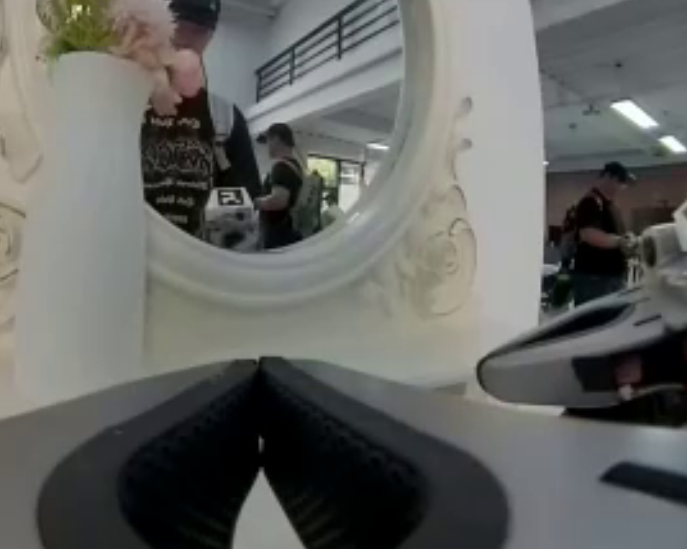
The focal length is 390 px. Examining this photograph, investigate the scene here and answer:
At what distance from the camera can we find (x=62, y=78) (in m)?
0.185

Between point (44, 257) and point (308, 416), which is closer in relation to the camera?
point (308, 416)

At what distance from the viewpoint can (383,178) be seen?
1.578 ft

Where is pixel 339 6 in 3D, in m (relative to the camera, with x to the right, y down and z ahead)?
(0.008, -0.358, 0.444)

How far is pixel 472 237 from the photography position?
1.841 feet

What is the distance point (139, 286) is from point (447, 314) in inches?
16.39

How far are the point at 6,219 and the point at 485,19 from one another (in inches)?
29.64

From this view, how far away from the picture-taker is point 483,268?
607 millimetres

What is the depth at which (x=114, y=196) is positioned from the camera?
0.706 ft

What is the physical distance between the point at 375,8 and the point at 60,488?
1.961ft

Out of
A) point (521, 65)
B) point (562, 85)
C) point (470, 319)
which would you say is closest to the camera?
point (470, 319)

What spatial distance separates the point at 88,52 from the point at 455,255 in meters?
0.488

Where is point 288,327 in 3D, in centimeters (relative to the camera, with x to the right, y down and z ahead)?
(-5.7, 5.6, 41.2)

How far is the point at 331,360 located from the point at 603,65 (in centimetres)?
424.8

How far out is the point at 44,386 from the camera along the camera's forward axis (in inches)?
8.01

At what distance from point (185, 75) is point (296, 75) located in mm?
186

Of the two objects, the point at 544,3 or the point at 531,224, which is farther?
the point at 544,3

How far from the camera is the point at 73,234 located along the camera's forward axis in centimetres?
20.0

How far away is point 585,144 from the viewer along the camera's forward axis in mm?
5216

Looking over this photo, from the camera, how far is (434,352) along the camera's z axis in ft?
1.487

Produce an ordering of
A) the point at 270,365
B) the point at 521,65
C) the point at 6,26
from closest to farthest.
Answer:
the point at 270,365 → the point at 6,26 → the point at 521,65

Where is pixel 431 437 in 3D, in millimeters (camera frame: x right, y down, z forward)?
(18, 33, 80)

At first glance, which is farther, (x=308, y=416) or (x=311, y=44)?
(x=311, y=44)
